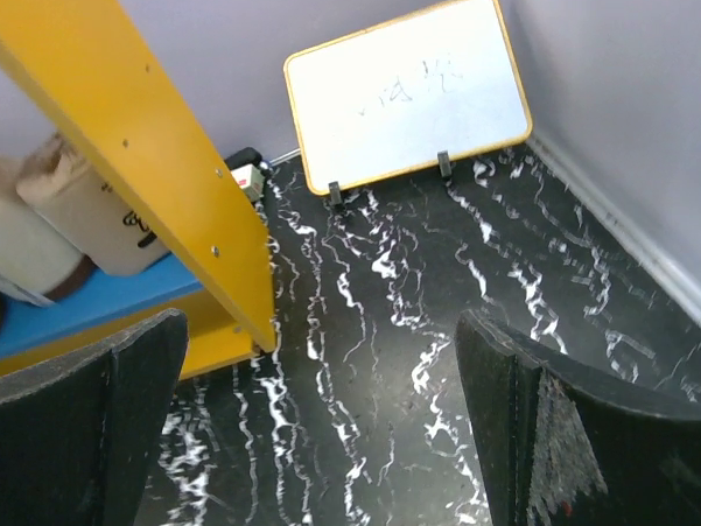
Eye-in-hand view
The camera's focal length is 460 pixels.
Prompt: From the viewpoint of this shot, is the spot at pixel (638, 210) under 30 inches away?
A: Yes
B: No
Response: A

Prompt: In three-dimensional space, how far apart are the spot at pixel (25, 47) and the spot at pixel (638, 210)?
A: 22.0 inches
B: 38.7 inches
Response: A

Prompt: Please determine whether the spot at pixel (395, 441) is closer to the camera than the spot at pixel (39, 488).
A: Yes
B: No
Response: B

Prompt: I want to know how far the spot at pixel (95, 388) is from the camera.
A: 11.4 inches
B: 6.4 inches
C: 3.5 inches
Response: C

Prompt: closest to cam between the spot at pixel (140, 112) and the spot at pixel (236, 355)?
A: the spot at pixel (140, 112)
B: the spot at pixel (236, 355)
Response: A

